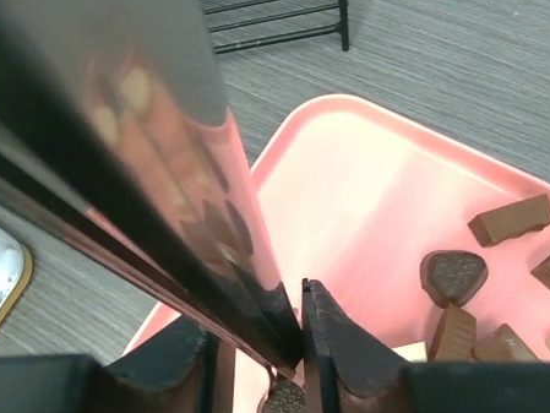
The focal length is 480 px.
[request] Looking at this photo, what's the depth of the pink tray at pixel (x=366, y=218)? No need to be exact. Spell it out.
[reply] Twenty-six centimetres
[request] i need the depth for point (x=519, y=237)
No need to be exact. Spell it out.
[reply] Twenty-five centimetres
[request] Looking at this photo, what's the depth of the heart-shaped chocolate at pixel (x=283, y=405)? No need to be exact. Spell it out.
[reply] Twenty-two centimetres
